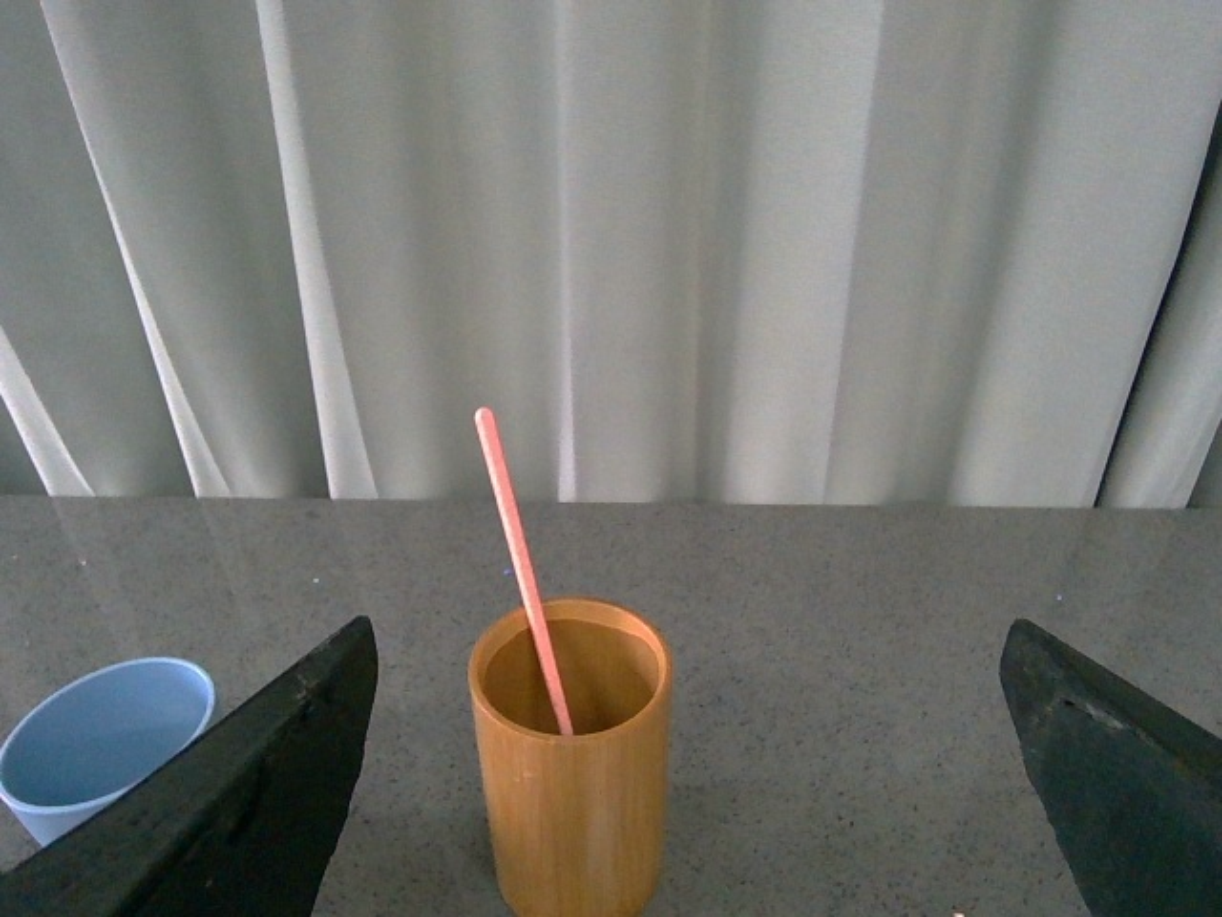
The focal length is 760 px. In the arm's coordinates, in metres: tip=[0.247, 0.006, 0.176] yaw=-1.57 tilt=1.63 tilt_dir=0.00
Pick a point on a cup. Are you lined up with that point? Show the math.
Cup: pixel (575, 801)
Going straight down, the gripper lands: below the image
Offset right in the image: about -0.028 m
Offset up in the image: about 0.122 m
Image right, in the arm's axes = (cos(yaw), sin(yaw)) = (cos(-1.57), sin(-1.57)) = (0.001, -1.000)
Image up, in the arm's axes = (-sin(yaw), cos(yaw)) = (1.000, 0.001)
Move = offset right * image right + offset up * image up = -0.028 * (0.001, -1.000) + 0.122 * (1.000, 0.001) = (0.122, 0.028) m
Goal = tip + move = (0.247, 0.006) + (0.122, 0.028) = (0.369, 0.034) m
Distance to move = sqrt(0.122^2 + 0.028^2) = 0.125 m
Lined up (within 0.02 m)? 0.125 >= 0.02, so no
